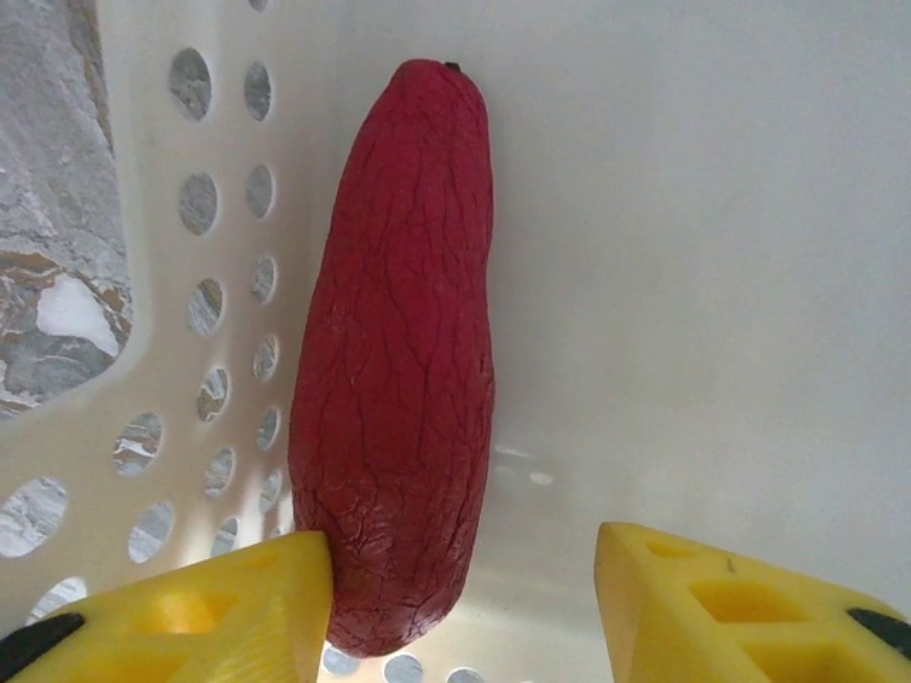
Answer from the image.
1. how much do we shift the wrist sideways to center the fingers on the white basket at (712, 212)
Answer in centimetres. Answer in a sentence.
The lateral move that lines the hand up with the white basket at (712, 212) is 4.4 cm to the right.
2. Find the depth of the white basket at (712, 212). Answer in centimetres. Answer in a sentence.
The white basket at (712, 212) is at a depth of 9.7 cm.
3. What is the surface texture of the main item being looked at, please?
Wrinkled, with fine creases
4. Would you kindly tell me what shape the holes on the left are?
The holes are rounded ovals.
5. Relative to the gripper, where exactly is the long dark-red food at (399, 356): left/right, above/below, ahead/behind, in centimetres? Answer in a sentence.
Getting the fingertips onto the long dark-red food at (399, 356) requires moving 1.0 cm to the left, 3.4 cm up and 0.7 cm forward.
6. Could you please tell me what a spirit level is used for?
A spirit level is used to check whether a surface is perfectly horizontal or vertical.
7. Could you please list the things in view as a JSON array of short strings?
["long dark-red item that looks like a vegetable", "white plastic basket", "grey and brown marbled surface", "two yellow gripper fingers"]
